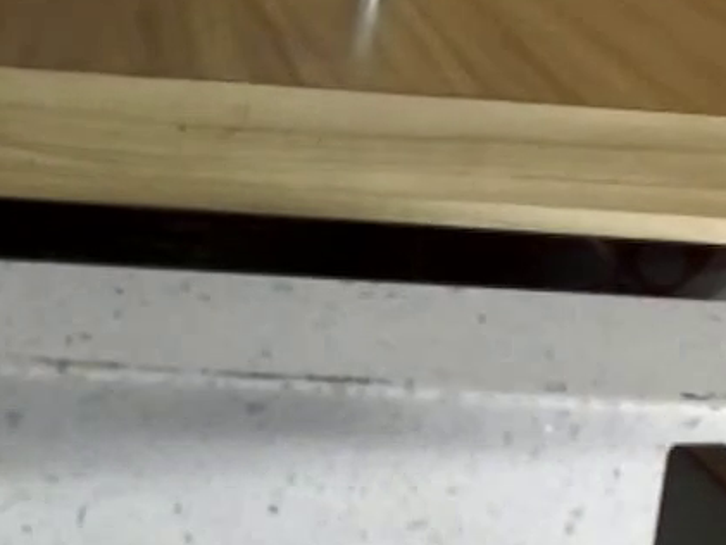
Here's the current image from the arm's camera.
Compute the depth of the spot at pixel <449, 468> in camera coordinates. 0.213m.
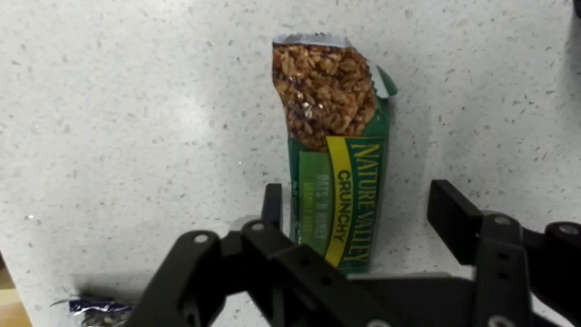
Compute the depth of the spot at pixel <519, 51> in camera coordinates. 0.152m.
